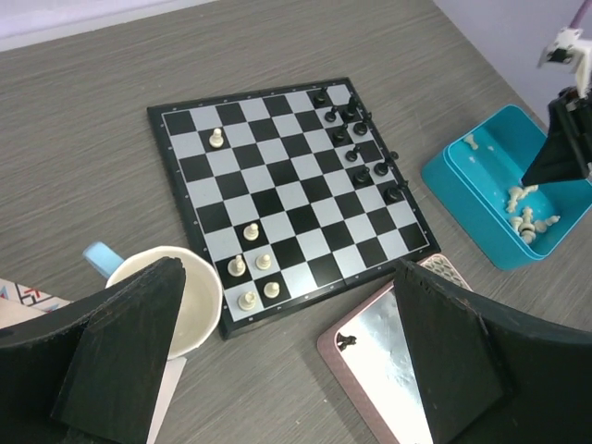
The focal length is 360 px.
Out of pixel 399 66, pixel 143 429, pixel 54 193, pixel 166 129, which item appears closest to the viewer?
pixel 143 429

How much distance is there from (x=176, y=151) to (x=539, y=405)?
407 millimetres

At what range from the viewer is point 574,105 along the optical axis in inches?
15.80

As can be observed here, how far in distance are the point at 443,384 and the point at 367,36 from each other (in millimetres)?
614

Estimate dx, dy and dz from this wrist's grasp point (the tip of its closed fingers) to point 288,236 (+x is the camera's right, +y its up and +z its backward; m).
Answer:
(-0.006, 0.004, -0.257)

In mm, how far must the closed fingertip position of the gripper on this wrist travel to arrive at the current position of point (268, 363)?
250

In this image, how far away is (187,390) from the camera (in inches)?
13.33

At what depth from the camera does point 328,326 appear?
397 millimetres

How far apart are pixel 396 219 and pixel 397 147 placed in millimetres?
127

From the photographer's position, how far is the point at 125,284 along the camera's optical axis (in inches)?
4.38

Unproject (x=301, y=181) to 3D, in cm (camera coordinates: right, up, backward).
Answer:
(0.5, 5.1, -43.8)

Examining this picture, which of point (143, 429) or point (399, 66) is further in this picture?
point (399, 66)

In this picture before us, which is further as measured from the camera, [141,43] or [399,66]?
[399,66]

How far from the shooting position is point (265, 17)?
21.80 inches

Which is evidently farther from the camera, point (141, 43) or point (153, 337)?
point (141, 43)

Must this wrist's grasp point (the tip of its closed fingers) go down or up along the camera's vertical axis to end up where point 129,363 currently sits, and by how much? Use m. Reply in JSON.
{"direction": "down", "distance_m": 0.020}

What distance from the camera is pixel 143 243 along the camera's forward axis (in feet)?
1.24

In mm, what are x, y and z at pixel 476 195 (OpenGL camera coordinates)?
(227, 36, -455)

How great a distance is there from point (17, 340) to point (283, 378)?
327 mm

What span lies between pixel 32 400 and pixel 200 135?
393 millimetres

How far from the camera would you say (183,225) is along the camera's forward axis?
1.304ft

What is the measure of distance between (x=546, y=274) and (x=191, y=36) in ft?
1.96

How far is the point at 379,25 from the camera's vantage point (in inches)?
24.27

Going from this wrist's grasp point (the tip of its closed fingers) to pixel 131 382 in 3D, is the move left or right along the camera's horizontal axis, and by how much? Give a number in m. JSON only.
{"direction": "left", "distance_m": 0.043}

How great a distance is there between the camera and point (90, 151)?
402mm

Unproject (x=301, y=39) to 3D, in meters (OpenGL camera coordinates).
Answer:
(0.006, 0.283, -0.554)

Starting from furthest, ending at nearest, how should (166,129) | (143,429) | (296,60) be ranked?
(296,60) > (166,129) > (143,429)
